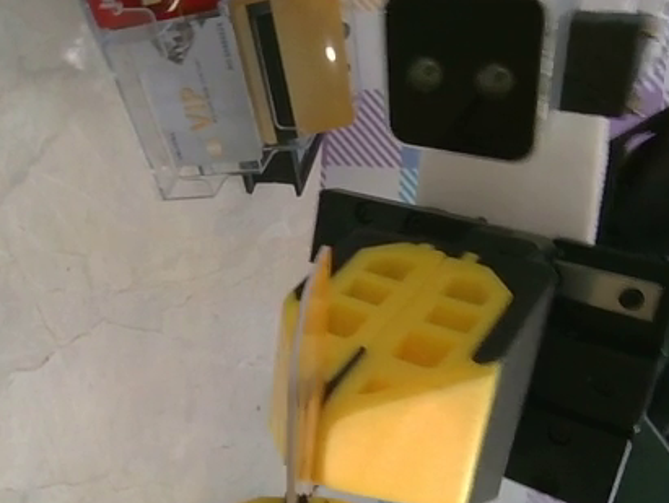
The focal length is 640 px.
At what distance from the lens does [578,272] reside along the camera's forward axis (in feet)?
0.554

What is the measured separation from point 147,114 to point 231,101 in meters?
0.045

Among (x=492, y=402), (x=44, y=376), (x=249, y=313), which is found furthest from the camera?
(x=249, y=313)

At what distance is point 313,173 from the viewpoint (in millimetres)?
676

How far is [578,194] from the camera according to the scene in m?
0.170

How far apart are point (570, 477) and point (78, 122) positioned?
0.812 feet

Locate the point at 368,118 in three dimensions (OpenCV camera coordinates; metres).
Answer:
(0.039, -0.154, 0.759)

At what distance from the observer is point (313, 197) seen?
0.682m

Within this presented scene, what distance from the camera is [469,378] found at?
12.0 centimetres

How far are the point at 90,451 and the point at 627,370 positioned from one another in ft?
0.850

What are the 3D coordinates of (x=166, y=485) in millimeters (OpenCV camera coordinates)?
(-108, 151, 398)

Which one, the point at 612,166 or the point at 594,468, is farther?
the point at 612,166

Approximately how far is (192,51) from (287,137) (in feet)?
0.280

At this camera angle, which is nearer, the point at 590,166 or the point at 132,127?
the point at 590,166

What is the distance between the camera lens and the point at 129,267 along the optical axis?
338 mm

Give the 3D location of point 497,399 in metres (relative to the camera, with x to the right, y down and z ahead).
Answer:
(0.032, 0.029, 0.126)

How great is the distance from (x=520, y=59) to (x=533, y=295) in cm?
5.4

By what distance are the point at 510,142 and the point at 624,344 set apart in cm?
6.0

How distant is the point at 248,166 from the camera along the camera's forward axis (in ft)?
1.219

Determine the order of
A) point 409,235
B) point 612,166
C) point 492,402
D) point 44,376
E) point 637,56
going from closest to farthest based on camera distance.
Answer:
point 492,402 → point 637,56 → point 409,235 → point 612,166 → point 44,376

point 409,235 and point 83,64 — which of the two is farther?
point 83,64

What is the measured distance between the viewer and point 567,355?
16.8 cm

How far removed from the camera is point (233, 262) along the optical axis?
0.480m
